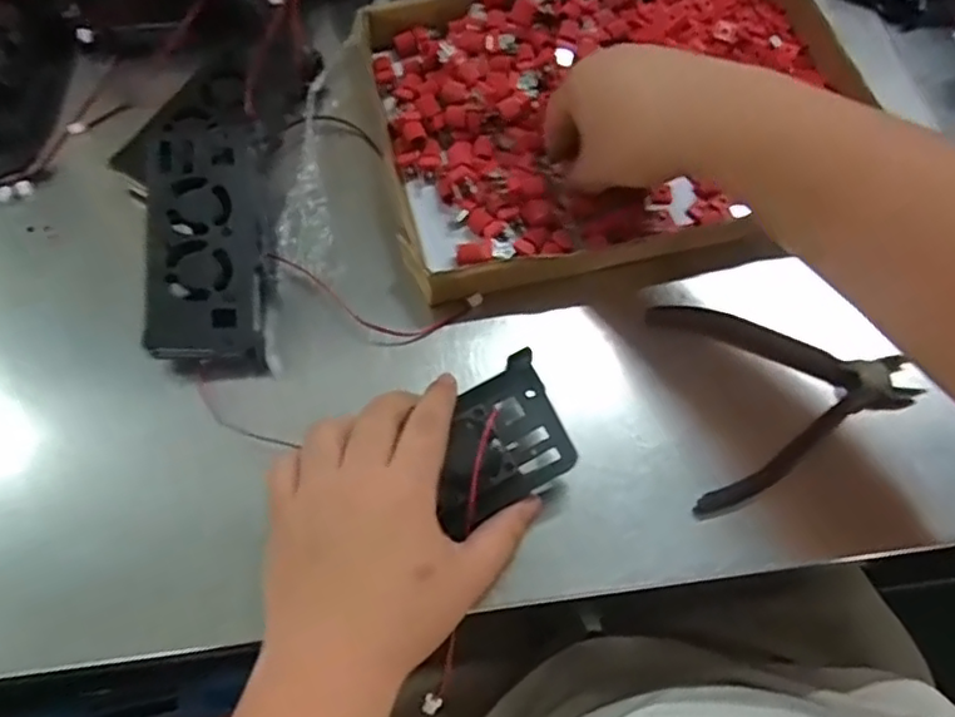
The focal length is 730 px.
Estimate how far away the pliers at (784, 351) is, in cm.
42.3
